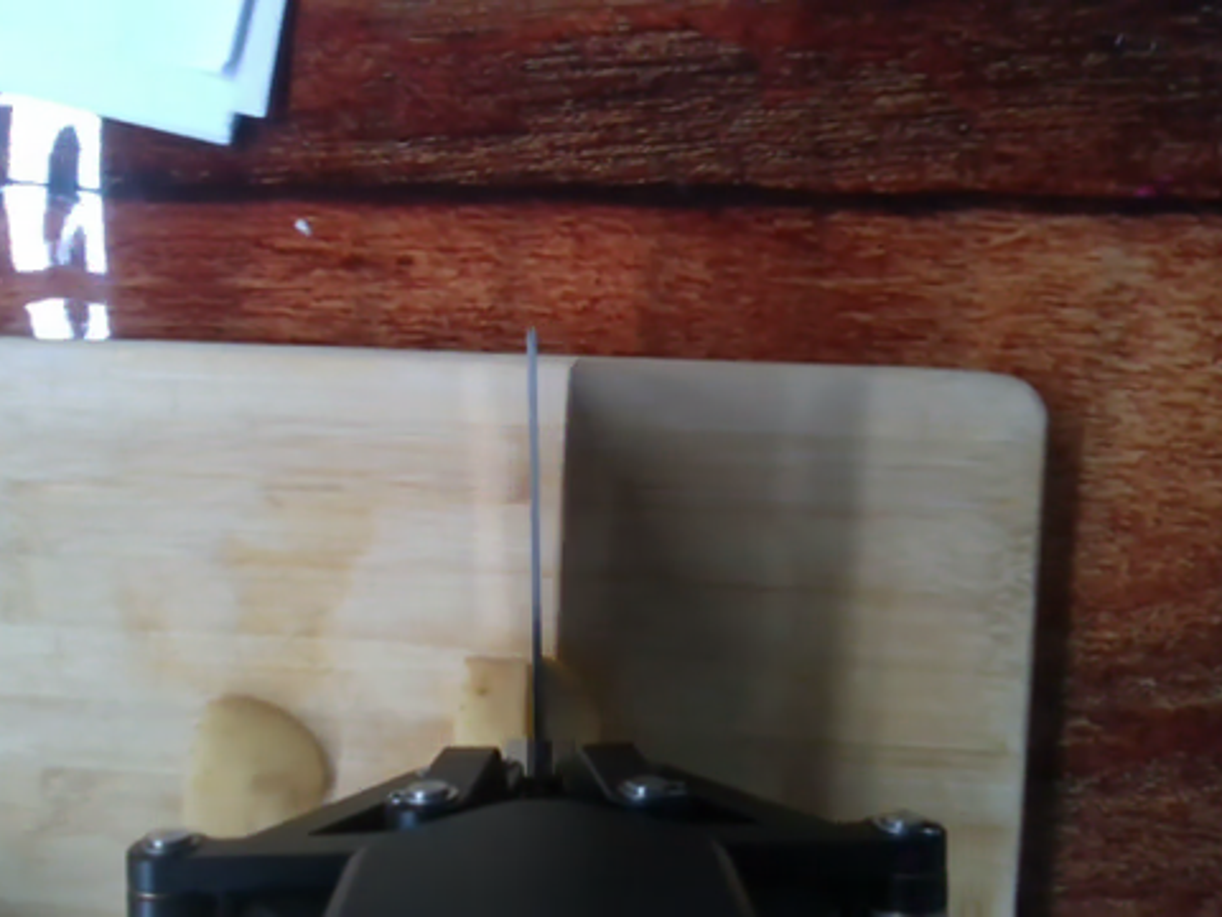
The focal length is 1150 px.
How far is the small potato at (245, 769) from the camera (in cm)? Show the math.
Real size ≈ 3.6 cm
Edge pixels: (191, 759), (326, 786)
Size in the image = sqrt((326 - 191)^2 + (786 - 759)^2) = 138 px
Depth = focal length * real size / size in the image = 1150 * 3.6 / 138 = 30.0 cm
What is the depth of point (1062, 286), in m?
0.305
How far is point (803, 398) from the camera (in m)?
0.296
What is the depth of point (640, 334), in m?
0.315
